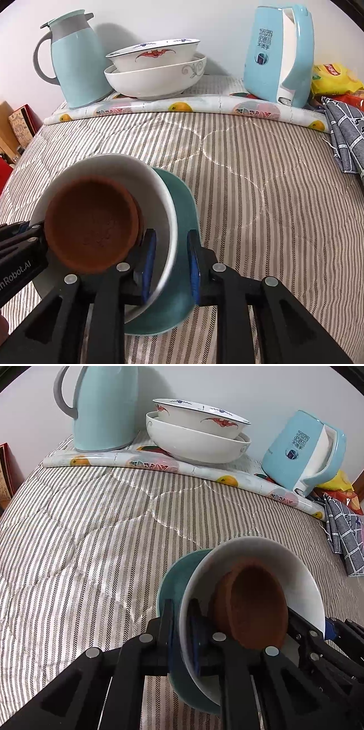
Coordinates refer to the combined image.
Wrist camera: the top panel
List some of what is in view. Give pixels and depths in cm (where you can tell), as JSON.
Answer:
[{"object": "striped quilted cloth", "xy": [267, 196], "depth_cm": 17.9}, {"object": "blue electric kettle", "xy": [278, 56]}, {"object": "large white bowl", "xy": [155, 81], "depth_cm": 23.0}, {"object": "fruit-print mat", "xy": [197, 108], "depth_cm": 25.5}, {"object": "pale blue thermos jug", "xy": [76, 64], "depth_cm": 24.5}, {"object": "bat-pattern bowl", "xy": [155, 54], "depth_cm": 20.8}]

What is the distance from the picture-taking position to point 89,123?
0.287 metres

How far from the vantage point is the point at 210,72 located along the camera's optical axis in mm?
372

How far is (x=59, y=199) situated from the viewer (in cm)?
10.3

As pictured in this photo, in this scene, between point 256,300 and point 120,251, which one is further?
point 120,251

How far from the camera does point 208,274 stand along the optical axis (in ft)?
0.236

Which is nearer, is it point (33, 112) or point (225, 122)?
point (225, 122)

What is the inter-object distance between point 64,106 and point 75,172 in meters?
0.378

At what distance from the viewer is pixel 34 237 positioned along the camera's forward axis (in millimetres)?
76

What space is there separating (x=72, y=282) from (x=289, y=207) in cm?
20.6

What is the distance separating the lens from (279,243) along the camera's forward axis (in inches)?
5.81

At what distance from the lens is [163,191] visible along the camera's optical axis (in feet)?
0.330

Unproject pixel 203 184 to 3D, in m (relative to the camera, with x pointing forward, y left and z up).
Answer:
(0.193, -0.024, -0.003)

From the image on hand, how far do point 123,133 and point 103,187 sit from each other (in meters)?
0.161

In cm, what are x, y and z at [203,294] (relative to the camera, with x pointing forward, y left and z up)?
(6.2, -1.0, -4.8)

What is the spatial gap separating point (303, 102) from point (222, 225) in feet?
0.972

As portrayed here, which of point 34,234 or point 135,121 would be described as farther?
point 135,121

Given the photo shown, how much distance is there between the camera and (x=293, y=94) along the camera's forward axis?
231 millimetres
